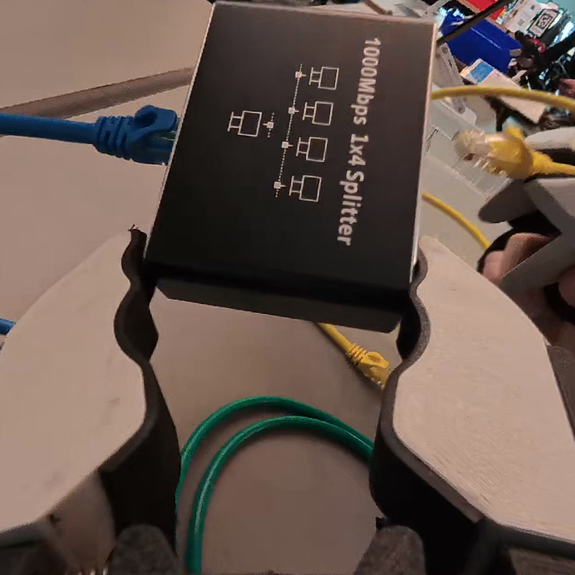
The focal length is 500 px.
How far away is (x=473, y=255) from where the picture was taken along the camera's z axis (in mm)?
511

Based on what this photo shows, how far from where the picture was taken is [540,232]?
26.1 cm

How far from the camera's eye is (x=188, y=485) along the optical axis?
220mm

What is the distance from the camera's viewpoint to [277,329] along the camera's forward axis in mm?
318

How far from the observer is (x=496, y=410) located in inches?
3.07

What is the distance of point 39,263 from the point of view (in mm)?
259

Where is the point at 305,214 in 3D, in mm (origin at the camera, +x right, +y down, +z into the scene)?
(4, -17, 116)

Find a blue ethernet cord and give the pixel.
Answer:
(130, 130)

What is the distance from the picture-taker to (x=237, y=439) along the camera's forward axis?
24.0 cm

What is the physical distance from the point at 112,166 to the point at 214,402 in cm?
19.1

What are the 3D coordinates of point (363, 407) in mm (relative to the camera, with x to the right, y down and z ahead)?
(47, 73, 309)

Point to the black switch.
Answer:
[291, 153]

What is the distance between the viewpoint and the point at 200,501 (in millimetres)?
210
